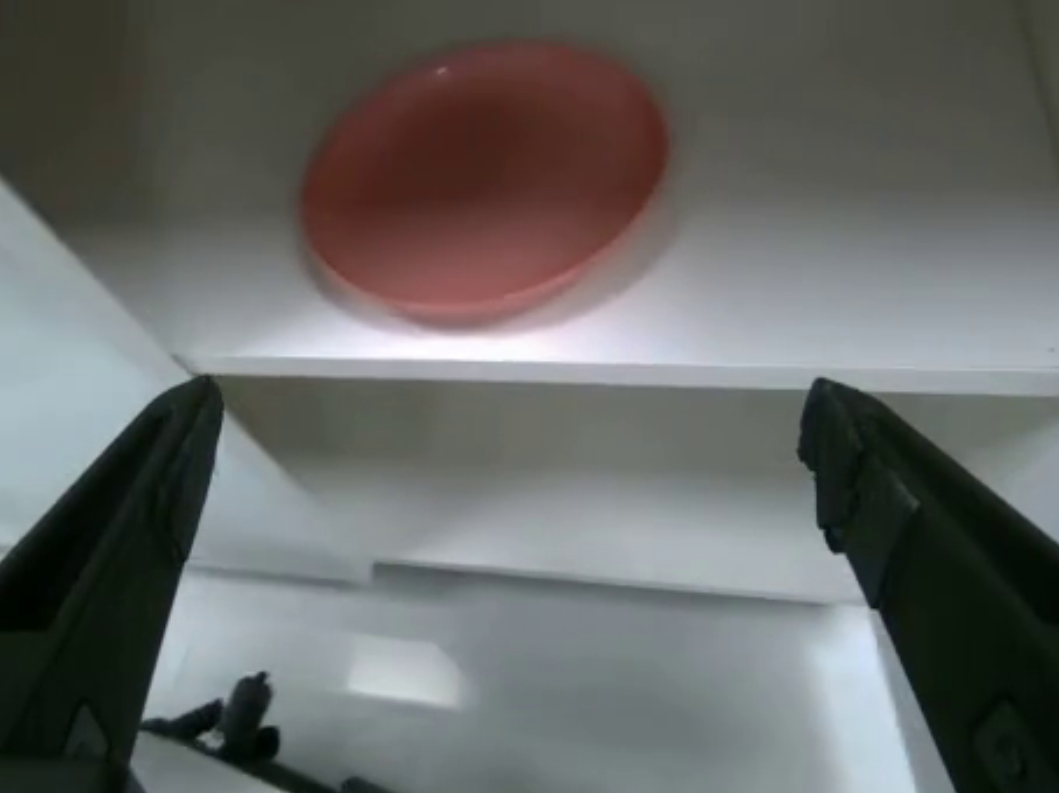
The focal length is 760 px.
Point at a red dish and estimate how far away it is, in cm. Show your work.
Location: (484, 173)
Opposite edges: (321, 262), (652, 96)
Apparent size = sqrt((652 - 321)^2 + (262 - 96)^2) = 370 px
True size: about 15.4 cm
Depth = focal length * true size / apparent size = 760 * 15.4 / 370 = 31.6 cm
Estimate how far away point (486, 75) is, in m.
0.34
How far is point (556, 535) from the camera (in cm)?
54.2
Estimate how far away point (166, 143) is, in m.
0.40
